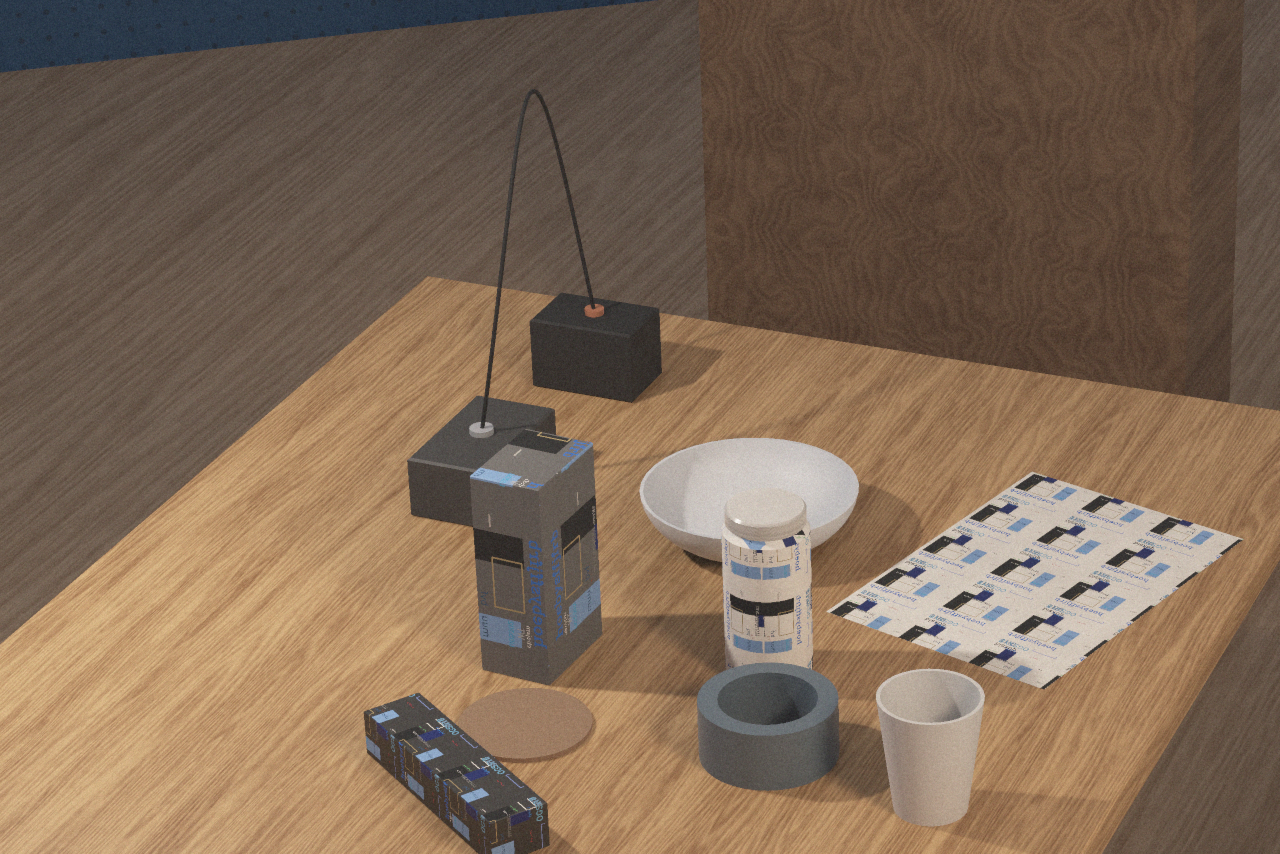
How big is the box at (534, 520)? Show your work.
Physical size ≈ 19.9 cm
Edges: (530, 430), (542, 683)
Size in the image = sqrt((542 - 530)^2 + (683 - 430)^2) = 253 px
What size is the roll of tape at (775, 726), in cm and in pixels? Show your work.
Physical size ≈ 10.4 cm
Edges: (698, 726), (838, 726)
Size in the image = 838 - 698 = 140 px
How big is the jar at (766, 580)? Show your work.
Physical size ≈ 13.4 cm
Edges: (765, 488), (768, 661)
Size in the image = sqrt((768 - 765)^2 + (661 - 488)^2) = 173 px
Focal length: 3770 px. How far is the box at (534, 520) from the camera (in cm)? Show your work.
Depth = focal length * physical size / size in the image = 3770 * 19.9 / 253 = 296.5 cm
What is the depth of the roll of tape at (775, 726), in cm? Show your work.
Depth = focal length * physical size / size in the image = 3770 * 10.4 / 140 = 280.1 cm
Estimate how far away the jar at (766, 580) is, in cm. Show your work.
Depth = focal length * physical size / size in the image = 3770 * 13.4 / 173 = 292.0 cm
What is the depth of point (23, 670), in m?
3.009
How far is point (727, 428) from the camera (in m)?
3.342
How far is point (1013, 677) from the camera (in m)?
2.941
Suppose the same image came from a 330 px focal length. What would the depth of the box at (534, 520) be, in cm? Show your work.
Depth = focal length * physical size / size in the image = 330 * 19.9 / 253 = 26.0 cm
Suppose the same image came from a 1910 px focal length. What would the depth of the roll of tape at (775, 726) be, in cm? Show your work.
Depth = focal length * physical size / size in the image = 1910 * 10.4 / 140 = 141.9 cm
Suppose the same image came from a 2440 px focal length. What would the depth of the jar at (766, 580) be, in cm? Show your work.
Depth = focal length * physical size / size in the image = 2440 * 13.4 / 173 = 189.0 cm
